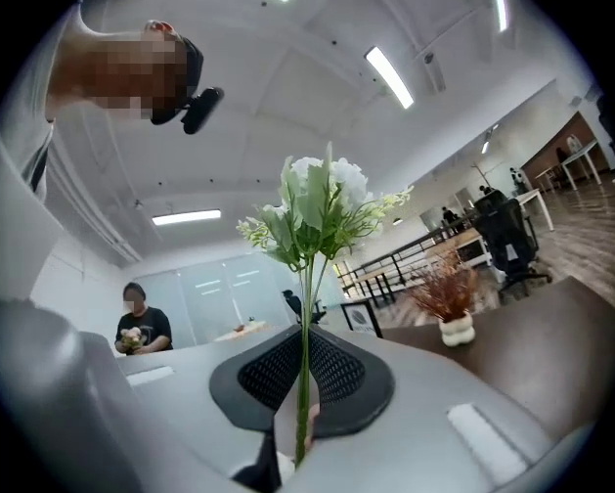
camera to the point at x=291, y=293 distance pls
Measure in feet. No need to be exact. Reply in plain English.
9 feet, roughly.
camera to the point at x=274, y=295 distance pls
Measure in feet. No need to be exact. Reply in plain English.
11 feet, roughly.
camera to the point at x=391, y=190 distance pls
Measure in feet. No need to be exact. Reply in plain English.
10 feet, roughly.
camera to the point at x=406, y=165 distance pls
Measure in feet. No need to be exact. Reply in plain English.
9 feet, roughly.
